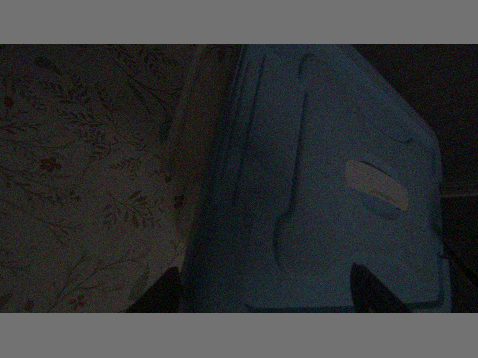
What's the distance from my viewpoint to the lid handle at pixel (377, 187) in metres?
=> 0.199
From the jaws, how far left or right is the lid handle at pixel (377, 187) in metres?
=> right by 0.110
